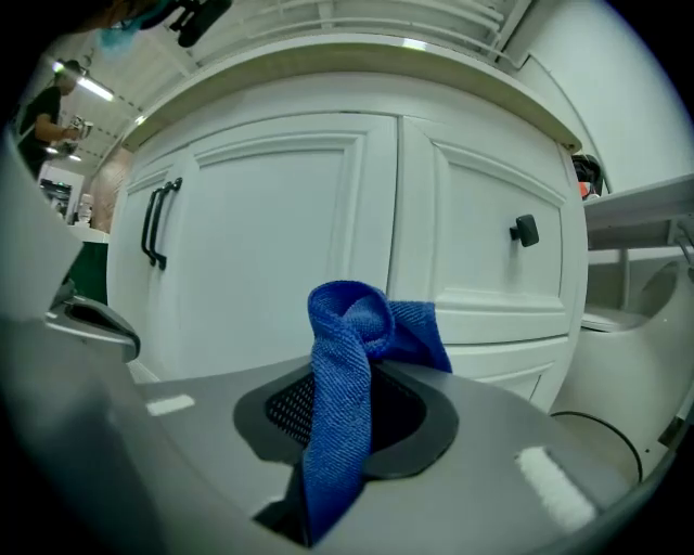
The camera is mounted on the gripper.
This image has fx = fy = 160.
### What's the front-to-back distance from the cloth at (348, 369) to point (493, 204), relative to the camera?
47 mm.

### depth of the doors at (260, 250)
143 mm.

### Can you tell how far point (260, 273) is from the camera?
144 mm.

